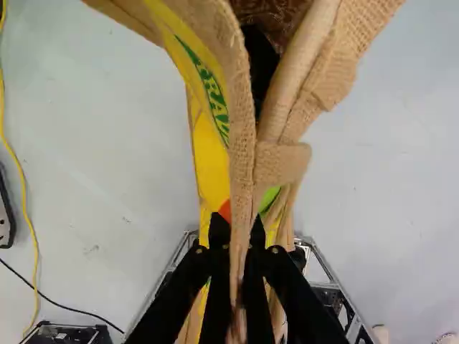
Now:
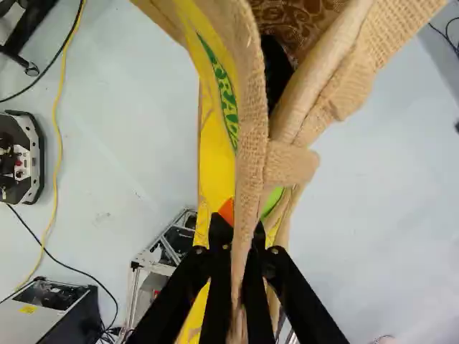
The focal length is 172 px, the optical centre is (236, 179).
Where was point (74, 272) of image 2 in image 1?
[78, 313]
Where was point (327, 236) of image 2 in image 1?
[375, 236]
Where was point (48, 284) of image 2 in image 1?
[54, 328]
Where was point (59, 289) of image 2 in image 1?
[65, 334]
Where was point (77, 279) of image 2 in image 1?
[82, 320]
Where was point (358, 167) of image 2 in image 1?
[413, 139]
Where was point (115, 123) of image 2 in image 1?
[76, 134]
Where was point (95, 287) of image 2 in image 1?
[104, 327]
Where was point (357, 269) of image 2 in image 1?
[415, 268]
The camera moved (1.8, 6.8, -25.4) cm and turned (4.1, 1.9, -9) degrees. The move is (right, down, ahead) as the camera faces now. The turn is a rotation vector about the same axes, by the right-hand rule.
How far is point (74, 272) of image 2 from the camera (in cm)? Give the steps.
Same point in image 1: (78, 313)
Lens distortion: too large to triangulate
Depth by eye ≈ 114.9 cm
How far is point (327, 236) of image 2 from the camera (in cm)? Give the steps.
Same point in image 1: (375, 236)
Lens distortion: small
Corrected for the turn = (375, 236) rotated by (-4.1, -1.9, 9) degrees = (358, 269)
Shift in y = 269 − 236 = 33 px
Pixels from centre = 269 − 179 = 90 px
Depth = (focal length × move down − pixels from centre × move ahead) / shift = (172 × 6.8 − 90 × (-25.4)) / 33 = (1169.6 − (-2286)) / 33 = 3455.6 / 33 = 104.7 cm
